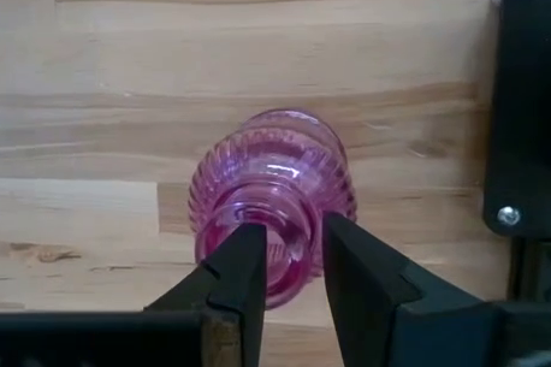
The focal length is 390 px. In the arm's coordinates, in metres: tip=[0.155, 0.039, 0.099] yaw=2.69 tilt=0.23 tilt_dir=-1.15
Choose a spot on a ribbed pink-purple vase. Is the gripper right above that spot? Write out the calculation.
Ribbed pink-purple vase: pixel (273, 187)
Where the gripper would land: (294, 229)
Gap right in the image ≈ -0.006 m
Gap up in the image ≈ 0.010 m
Image right, in the arm's axes = (cos(yaw), sin(yaw)) = (cos(2.69), sin(2.69)) = (-0.900, 0.436)
Image up, in the arm's axes = (-sin(yaw), cos(yaw)) = (-0.436, -0.900)
Move = gap right × image right + gap up × image up = -0.006 × (-0.900, 0.436) + 0.010 × (-0.436, -0.900) = (0.001, -0.012) m
Target = tip + move = (0.155, 0.039) + (0.001, -0.012) = (0.156, 0.027) m
Length of the move = √(0.001² + (-0.012)²) = 0.012 m
Lined up (within 0.02 m)? 0.012 < 0.02, so yes
